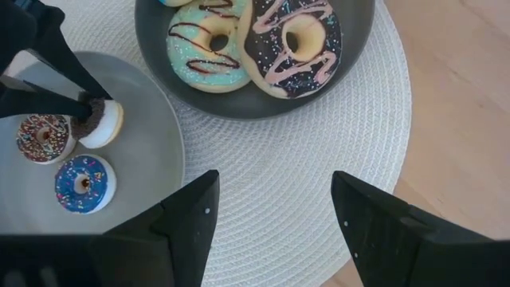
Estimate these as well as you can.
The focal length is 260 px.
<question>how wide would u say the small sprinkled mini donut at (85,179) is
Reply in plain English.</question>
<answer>4.6 cm</answer>
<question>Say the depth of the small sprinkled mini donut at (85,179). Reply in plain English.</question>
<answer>Approximately 21.3 cm.</answer>
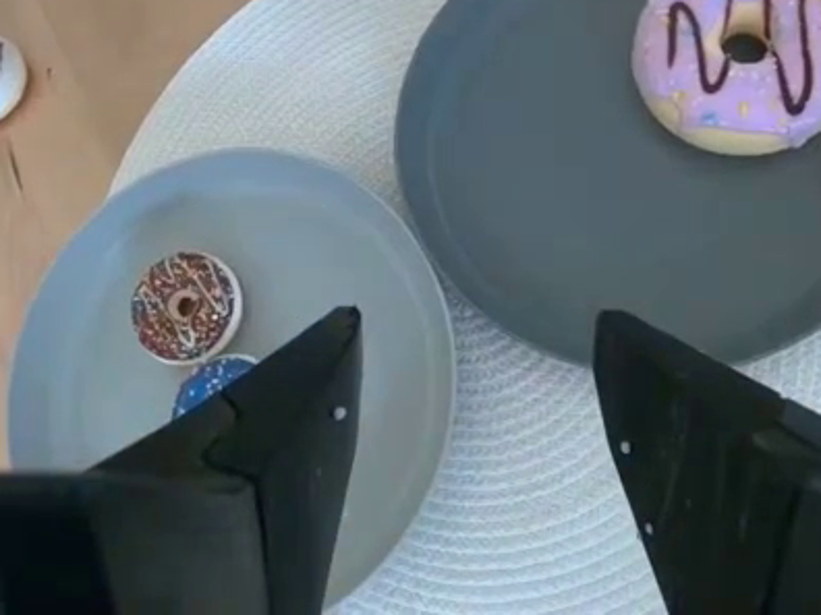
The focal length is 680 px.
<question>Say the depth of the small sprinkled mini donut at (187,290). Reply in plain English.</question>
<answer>Approximately 28.5 cm.</answer>
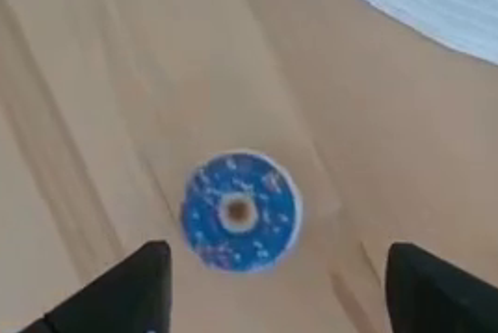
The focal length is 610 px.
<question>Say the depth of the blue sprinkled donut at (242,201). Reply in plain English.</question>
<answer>Approximately 23.0 cm.</answer>
